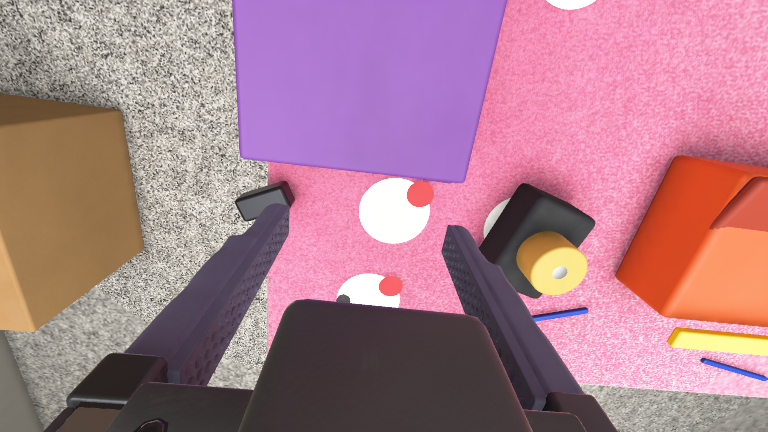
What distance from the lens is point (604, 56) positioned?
34.7 cm

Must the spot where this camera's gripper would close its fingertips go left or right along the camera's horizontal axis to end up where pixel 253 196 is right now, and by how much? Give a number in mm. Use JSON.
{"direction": "left", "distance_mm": 140}

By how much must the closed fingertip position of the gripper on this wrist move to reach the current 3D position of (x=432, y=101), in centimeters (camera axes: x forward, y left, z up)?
(6.7, -4.4, 9.1)

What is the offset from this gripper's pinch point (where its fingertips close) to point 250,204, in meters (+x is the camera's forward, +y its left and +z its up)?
(0.199, 0.144, 0.020)

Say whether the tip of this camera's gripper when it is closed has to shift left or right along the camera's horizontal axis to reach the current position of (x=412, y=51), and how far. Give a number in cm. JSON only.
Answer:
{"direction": "right", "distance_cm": 2.8}

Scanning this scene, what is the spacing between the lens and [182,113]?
105.8cm

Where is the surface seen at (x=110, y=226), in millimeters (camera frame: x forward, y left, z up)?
(1053, 895, -34)

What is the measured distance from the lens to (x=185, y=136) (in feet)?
3.566

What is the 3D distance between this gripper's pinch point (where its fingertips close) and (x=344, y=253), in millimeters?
270

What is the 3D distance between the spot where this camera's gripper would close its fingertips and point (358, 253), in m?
0.269

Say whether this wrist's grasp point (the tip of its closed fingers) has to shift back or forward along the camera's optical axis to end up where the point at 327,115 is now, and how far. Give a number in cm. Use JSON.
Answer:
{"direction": "forward", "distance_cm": 6.8}

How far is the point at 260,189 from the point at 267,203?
0.071ft

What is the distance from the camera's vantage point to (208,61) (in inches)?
39.38

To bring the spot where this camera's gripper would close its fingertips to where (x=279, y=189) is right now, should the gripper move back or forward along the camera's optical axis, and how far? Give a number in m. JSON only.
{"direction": "forward", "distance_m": 0.194}

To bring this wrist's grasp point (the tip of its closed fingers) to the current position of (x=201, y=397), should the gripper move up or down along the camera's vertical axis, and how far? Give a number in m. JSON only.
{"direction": "down", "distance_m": 0.024}

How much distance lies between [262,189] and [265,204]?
19 millimetres

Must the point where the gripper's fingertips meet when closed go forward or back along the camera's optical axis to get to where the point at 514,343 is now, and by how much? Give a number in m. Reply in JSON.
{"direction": "back", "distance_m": 0.075}

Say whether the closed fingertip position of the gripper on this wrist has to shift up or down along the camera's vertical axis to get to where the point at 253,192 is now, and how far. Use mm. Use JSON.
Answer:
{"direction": "up", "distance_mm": 34}

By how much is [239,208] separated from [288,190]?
2.29 inches

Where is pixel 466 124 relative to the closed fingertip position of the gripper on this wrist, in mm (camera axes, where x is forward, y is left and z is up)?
(75, -70, 76)
